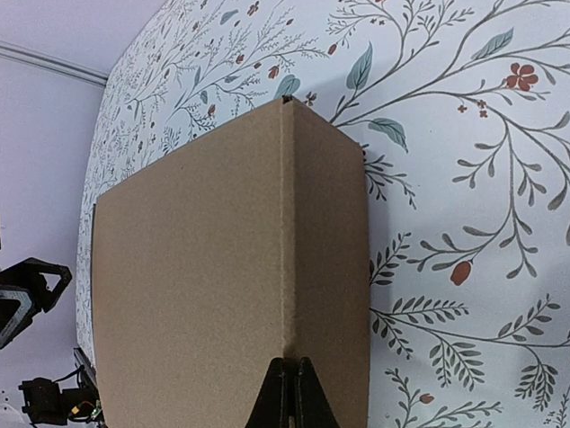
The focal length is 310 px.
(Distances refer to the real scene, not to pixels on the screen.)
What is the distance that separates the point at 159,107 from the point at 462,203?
0.36 metres

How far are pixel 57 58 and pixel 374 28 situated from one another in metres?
0.84

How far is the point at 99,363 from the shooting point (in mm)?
219

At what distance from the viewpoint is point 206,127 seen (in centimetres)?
26.4

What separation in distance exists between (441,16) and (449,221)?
11.3 cm

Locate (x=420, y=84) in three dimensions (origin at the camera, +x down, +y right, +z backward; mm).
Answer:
(-66, 69, -136)

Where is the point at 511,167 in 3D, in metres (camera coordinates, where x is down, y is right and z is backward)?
(-0.019, 0.096, -0.104)

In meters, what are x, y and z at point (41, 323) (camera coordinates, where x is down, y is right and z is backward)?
(0.265, -0.589, -0.547)

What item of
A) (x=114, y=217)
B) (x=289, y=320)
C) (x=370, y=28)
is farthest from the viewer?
(x=114, y=217)

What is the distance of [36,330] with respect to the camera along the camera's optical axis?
1.763 feet

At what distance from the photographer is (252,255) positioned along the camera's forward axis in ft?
0.36

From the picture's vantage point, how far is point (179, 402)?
13.2cm

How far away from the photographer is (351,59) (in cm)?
16.7

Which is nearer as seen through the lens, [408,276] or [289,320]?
[289,320]

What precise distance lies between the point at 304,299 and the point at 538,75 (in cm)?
14.1

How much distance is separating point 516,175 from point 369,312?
3.65 inches

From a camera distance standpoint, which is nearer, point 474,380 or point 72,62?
point 474,380

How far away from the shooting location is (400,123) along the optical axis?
0.467 ft

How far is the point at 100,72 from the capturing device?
2.243ft

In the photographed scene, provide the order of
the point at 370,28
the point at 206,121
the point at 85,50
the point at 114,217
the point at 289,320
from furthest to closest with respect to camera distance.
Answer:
1. the point at 85,50
2. the point at 206,121
3. the point at 114,217
4. the point at 370,28
5. the point at 289,320

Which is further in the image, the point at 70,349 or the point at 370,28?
the point at 70,349

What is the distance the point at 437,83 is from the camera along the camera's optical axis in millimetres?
130

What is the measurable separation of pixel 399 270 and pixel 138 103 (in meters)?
0.45
